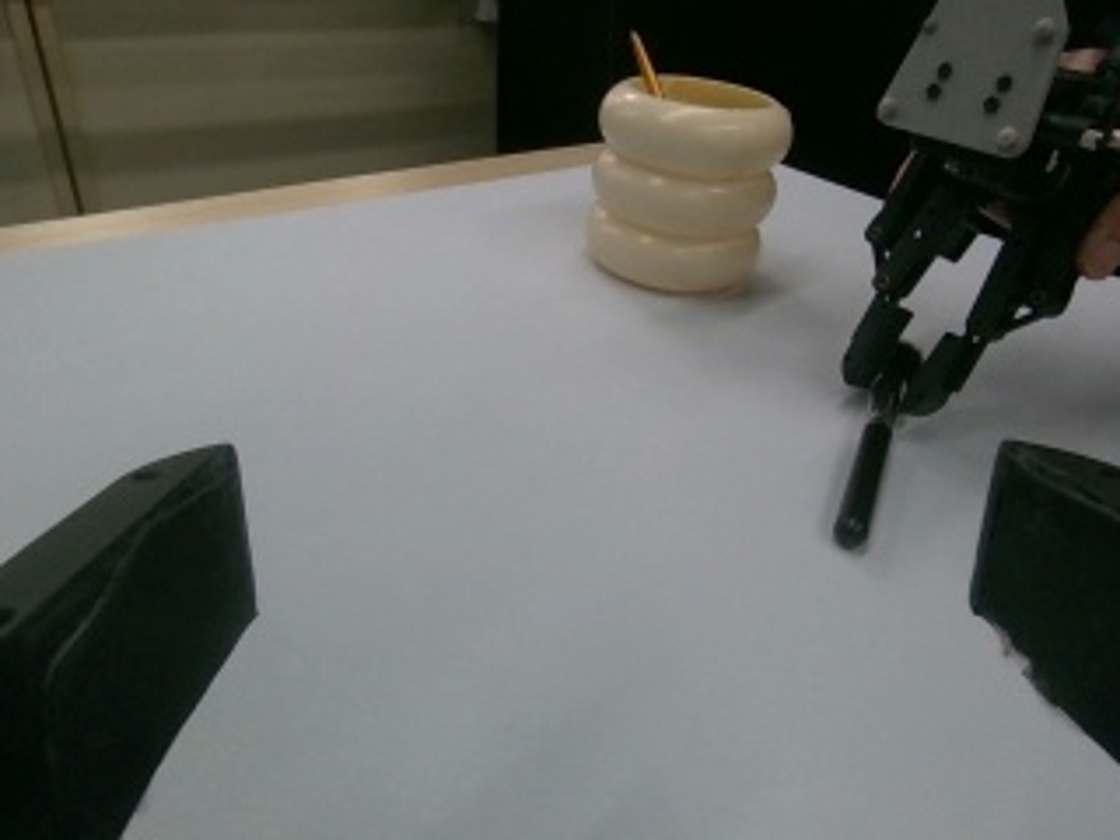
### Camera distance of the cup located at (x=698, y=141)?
Its depth is about 372 millimeters.

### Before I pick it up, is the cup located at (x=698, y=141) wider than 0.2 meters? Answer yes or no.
no

